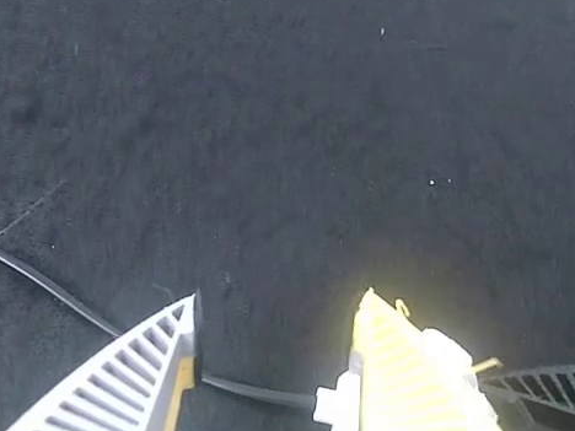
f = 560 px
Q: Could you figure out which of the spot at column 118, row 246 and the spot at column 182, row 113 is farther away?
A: The spot at column 182, row 113
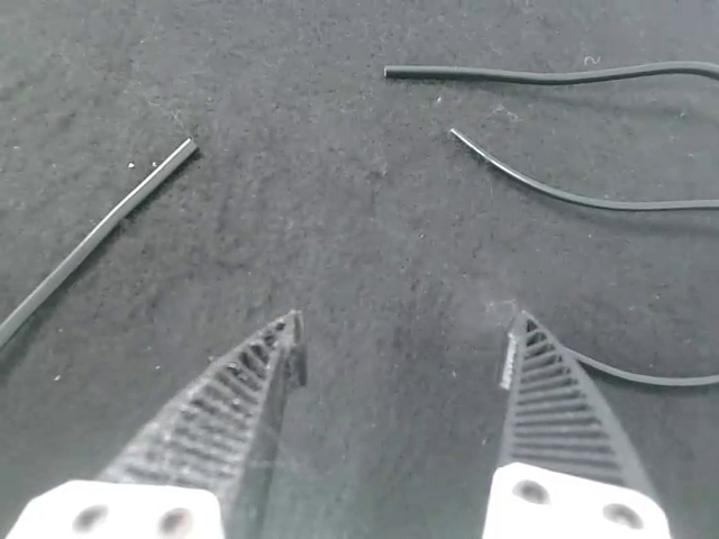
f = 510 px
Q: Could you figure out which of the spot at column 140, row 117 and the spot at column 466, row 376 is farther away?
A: The spot at column 140, row 117
